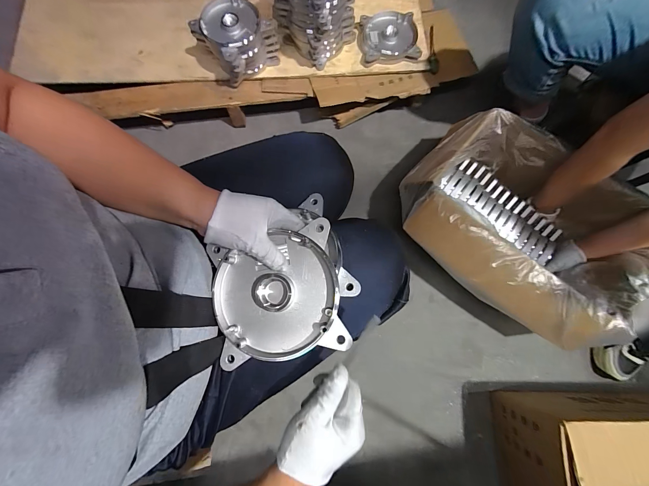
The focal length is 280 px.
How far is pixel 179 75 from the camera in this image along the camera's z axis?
71.2cm

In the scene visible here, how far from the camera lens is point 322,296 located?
1.017 feet

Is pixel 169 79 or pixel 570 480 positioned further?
pixel 169 79

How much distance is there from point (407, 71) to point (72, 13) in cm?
89.2

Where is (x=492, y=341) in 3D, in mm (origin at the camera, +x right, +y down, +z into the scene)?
(412, 241, 688)

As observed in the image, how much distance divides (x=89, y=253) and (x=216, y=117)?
0.719m

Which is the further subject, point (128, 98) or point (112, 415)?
point (128, 98)

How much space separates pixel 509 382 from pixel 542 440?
0.159 meters

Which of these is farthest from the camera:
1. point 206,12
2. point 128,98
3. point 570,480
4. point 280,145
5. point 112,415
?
point 128,98

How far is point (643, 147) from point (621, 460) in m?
0.501

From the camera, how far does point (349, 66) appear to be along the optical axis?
0.732 meters

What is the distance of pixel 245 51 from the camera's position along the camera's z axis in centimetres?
64.4

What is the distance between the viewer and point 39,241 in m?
0.160

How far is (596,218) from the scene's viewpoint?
62.6 cm

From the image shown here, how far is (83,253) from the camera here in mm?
182

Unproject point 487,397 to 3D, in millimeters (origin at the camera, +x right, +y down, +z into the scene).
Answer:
(384, 364, 662)

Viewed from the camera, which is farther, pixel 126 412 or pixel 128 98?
pixel 128 98

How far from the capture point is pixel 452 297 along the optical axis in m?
0.714

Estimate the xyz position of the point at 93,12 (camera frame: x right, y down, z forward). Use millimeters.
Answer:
(-608, -608, 740)

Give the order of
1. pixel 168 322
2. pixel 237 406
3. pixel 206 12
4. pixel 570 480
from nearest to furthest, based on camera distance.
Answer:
pixel 168 322, pixel 237 406, pixel 570 480, pixel 206 12

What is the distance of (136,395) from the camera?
0.594ft

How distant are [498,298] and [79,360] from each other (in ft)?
2.119

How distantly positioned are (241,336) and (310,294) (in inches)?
3.58
